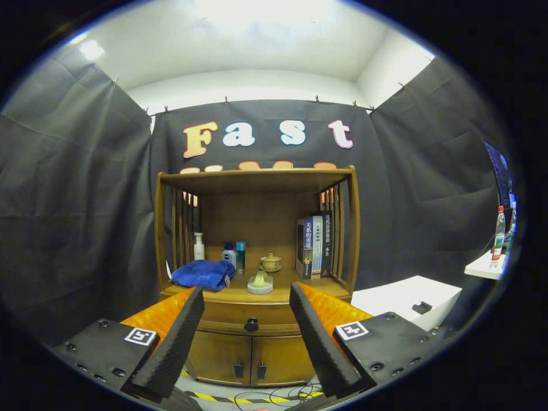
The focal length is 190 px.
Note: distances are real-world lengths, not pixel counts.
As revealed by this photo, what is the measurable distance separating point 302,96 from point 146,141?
5.122 feet

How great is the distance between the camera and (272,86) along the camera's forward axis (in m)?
1.595

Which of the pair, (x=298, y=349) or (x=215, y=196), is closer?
(x=298, y=349)

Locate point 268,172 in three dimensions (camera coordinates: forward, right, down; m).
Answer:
(0.514, -0.013, -0.107)

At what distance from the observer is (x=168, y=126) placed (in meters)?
1.392

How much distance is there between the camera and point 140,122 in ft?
3.862

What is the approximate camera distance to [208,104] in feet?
4.769

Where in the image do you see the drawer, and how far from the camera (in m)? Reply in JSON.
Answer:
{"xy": [248, 321], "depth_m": 0.420}

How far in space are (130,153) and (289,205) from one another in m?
1.222

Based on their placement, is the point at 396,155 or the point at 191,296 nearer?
the point at 191,296

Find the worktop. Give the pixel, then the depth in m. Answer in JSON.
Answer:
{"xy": [285, 292], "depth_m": 0.514}

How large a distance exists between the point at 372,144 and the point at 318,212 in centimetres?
124.1

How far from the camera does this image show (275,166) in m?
1.357

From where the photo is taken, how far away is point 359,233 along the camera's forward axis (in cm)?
48.0

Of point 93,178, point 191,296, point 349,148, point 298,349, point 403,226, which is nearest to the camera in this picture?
point 191,296

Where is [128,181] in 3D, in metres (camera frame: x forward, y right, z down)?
(0.996, -0.987, -0.209)

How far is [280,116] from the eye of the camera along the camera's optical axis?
56.95 inches

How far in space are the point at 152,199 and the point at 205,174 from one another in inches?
39.77

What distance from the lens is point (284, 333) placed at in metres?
0.419
